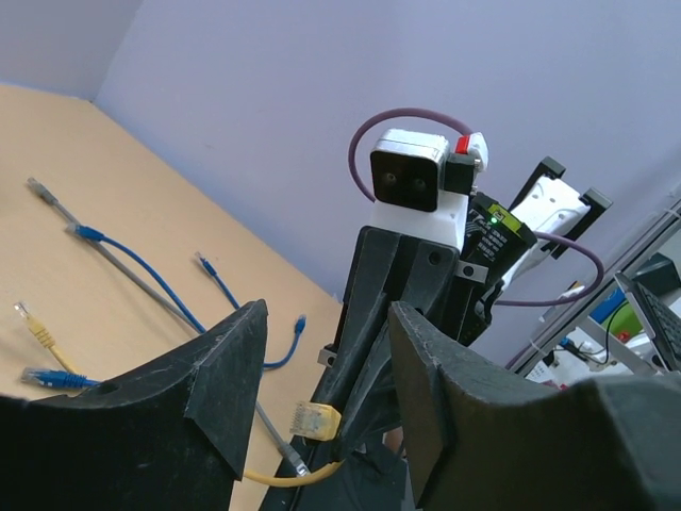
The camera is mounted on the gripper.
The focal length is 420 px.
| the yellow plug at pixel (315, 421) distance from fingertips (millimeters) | 58 |
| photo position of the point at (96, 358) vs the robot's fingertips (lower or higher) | lower |
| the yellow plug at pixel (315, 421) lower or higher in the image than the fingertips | lower |
